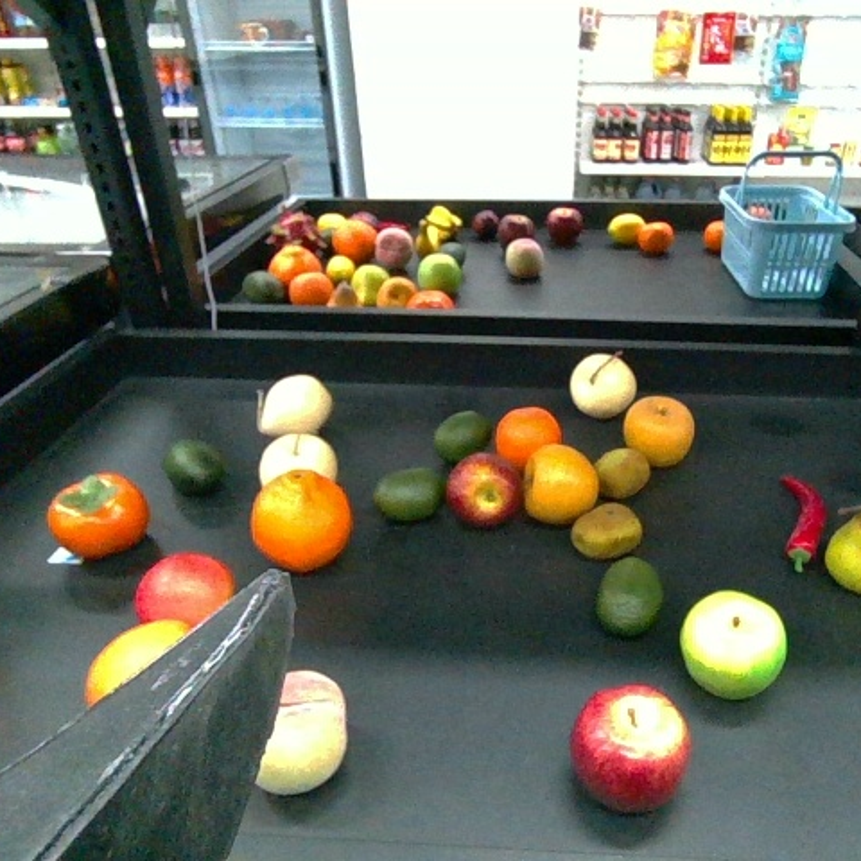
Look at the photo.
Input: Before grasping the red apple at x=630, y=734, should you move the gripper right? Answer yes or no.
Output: yes
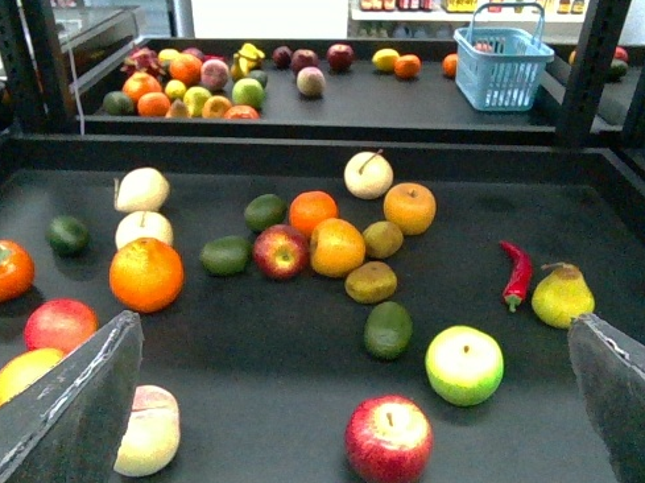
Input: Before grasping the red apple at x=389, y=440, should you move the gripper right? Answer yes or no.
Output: yes
